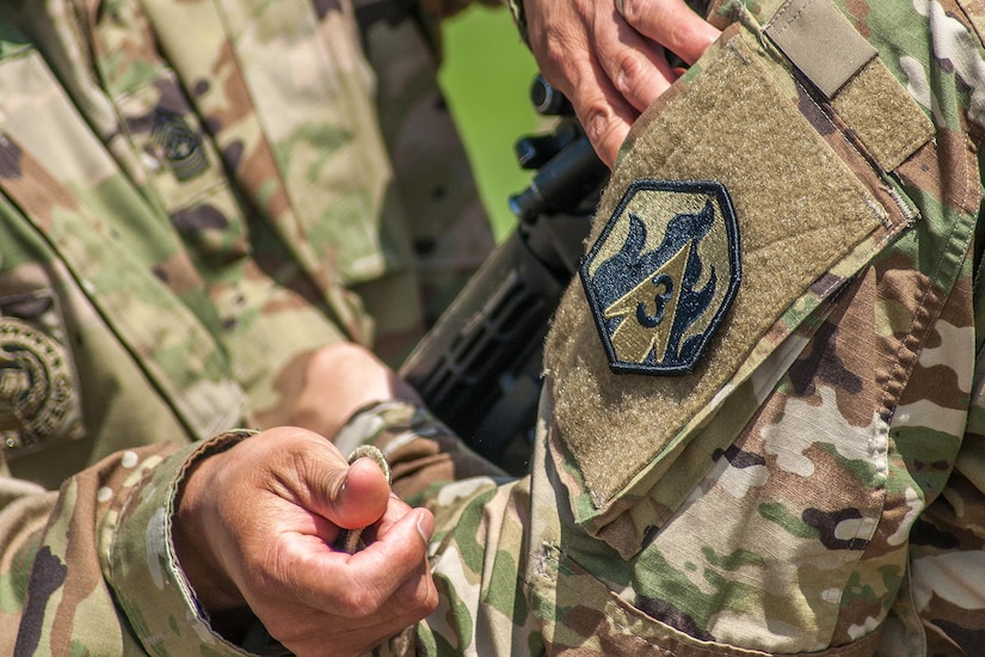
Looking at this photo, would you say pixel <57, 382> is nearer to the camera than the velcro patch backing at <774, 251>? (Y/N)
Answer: N
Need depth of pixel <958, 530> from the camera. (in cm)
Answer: 54.2 centimeters
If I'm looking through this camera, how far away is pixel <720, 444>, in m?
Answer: 0.527 meters
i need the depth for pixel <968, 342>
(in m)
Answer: 0.492 meters
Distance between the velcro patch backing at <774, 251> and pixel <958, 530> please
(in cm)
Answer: 13.5 centimeters
